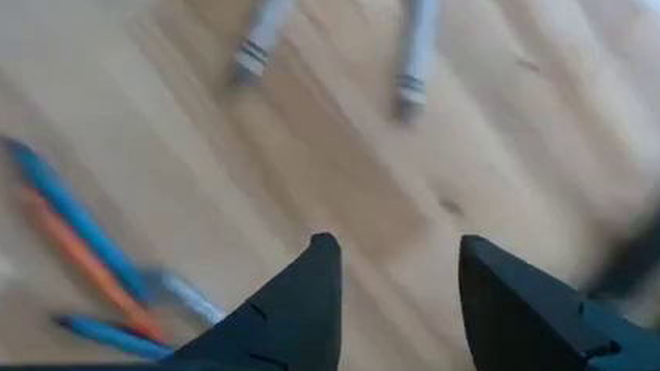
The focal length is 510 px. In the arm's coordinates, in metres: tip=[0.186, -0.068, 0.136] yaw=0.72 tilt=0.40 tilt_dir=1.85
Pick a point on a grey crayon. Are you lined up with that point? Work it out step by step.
Grey crayon: pixel (278, 0)
Where the gripper would land: (328, 205)
Gap right in the image: about -0.025 m
Gap up in the image: about 0.100 m
Image right, in the arm's axes = (cos(yaw), sin(yaw)) = (cos(0.72), sin(0.72)) = (0.752, 0.659)
Image up, in the arm's axes = (-sin(yaw), cos(yaw)) = (-0.659, 0.752)
Move = gap right * image right + gap up * image up = -0.025 * (0.752, 0.659) + 0.100 * (-0.659, 0.752) = (-0.085, 0.059) m
Goal = tip + move = (0.186, -0.068) + (-0.085, 0.059) = (0.101, -0.009) m
Distance to move = sqrt((-0.085)^2 + 0.059^2) = 0.103 m
Lined up (within 0.02 m)? 0.103 >= 0.02, so no
